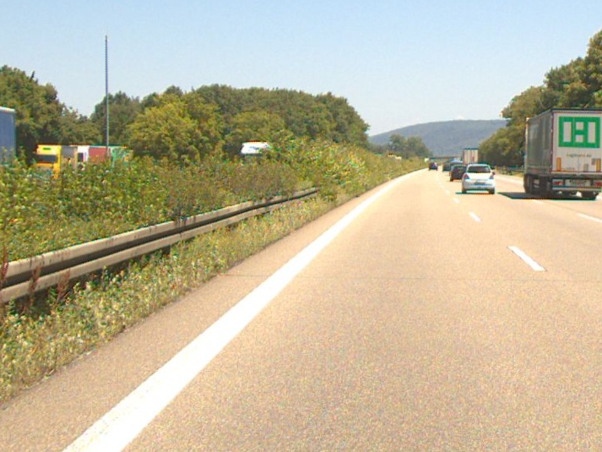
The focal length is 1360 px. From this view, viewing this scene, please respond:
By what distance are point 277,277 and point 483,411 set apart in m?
9.85

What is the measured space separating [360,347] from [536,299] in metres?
4.61

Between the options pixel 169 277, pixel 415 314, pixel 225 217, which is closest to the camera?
pixel 415 314

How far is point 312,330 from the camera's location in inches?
497

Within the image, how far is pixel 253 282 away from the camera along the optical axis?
17561 mm

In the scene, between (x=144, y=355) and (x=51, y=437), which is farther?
(x=144, y=355)

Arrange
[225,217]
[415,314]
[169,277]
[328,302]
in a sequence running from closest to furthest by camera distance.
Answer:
[415,314], [328,302], [169,277], [225,217]

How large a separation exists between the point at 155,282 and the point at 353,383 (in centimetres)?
612

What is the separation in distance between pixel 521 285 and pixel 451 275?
158 centimetres

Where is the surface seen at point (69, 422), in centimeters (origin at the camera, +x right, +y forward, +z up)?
(-134, 823, -109)

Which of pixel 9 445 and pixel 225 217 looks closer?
pixel 9 445

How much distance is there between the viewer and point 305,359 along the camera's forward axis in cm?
1086

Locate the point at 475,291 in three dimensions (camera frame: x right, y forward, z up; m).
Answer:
(2.11, 16.44, -0.75)

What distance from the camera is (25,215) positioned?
14432 millimetres

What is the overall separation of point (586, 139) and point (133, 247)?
4681cm

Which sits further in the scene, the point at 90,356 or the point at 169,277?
the point at 169,277

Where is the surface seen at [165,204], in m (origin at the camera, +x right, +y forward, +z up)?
(-1.69, 17.49, 0.26)

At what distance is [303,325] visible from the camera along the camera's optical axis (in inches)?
511

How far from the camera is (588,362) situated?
10520 mm

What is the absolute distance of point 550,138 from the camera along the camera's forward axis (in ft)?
197

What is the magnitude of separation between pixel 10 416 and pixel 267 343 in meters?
3.51

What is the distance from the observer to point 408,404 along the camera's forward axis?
8750mm

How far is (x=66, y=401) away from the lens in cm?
884
